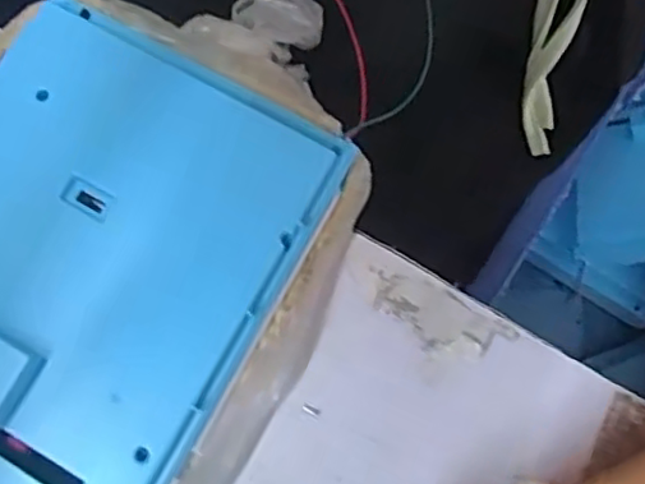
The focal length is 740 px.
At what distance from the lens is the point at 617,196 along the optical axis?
664mm

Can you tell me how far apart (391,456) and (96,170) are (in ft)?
0.508

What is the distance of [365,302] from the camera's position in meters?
0.302

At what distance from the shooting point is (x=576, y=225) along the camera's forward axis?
66.8 centimetres

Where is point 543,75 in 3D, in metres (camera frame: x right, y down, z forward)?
(0.114, -0.088, 0.400)

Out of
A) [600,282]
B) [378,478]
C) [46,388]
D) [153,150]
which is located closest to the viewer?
[46,388]

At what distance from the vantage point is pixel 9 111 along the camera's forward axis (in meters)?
0.243

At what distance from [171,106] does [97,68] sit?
3.0 cm

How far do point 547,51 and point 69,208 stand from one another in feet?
0.865

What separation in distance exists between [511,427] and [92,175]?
18.4 centimetres

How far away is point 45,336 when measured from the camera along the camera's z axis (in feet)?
0.743

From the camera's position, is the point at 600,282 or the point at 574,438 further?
the point at 600,282

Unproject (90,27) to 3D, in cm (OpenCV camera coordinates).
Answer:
(-8.3, -7.7, 25.2)

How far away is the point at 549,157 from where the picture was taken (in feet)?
1.421

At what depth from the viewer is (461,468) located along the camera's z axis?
0.962 ft

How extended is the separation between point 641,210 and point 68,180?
537 millimetres

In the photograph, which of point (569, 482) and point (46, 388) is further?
point (569, 482)

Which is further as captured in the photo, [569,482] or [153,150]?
[569,482]

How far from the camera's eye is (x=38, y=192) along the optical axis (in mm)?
238

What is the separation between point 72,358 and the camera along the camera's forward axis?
0.226m

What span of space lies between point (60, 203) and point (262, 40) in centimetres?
11.1

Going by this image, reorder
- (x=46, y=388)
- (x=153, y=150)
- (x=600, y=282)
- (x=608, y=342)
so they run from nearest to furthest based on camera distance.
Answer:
(x=46, y=388) → (x=153, y=150) → (x=600, y=282) → (x=608, y=342)

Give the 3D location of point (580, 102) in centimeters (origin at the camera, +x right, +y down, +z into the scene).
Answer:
(13.9, -7.7, 42.1)
